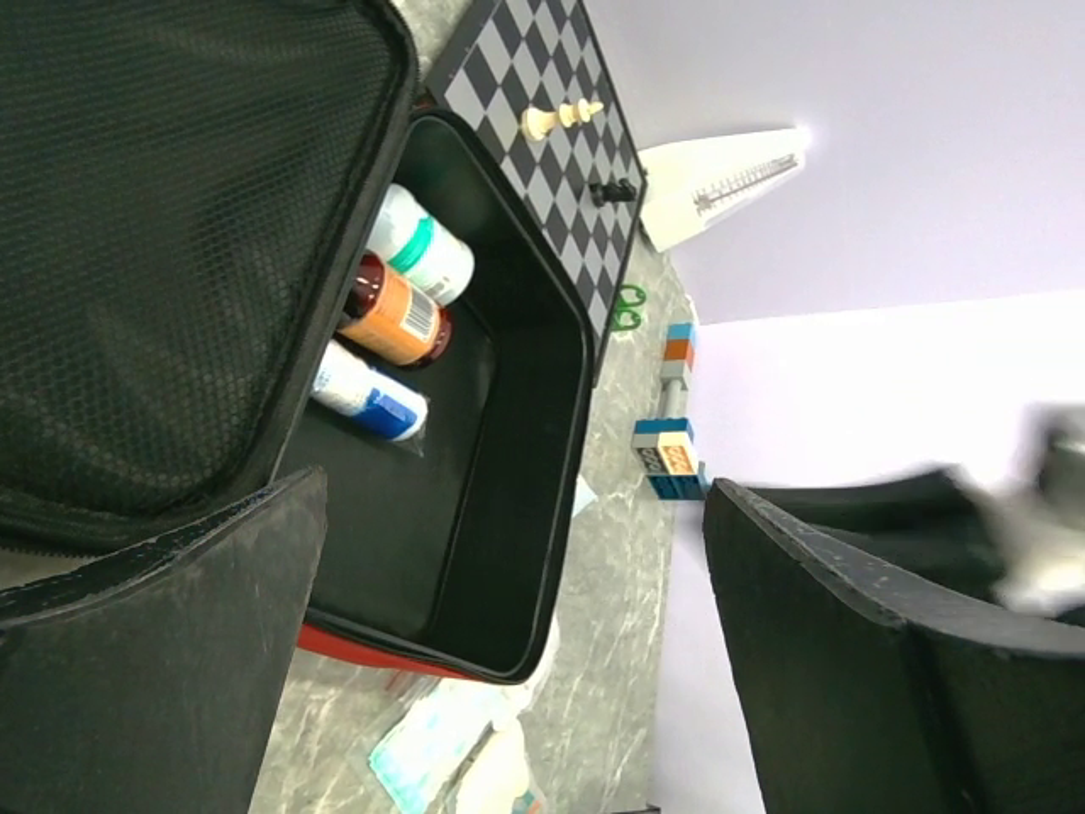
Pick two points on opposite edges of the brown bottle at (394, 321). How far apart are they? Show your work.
Actual size ≈ 3.9 cm
Edges: (377, 353), (413, 287)
Size in pixels = √((413 − 377)² + (353 − 287)²) = 75 px
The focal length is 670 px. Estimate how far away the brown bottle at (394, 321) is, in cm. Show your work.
Depth = focal length × actual size ÷ size in pixels = 670 × 3.9 ÷ 75 = 34.8 cm
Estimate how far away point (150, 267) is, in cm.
19.8
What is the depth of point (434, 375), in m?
0.44
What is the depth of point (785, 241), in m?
0.91
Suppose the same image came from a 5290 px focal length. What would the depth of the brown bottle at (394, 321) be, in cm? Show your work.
Depth = focal length × actual size ÷ size in pixels = 5290 × 3.9 ÷ 75 = 275.1 cm
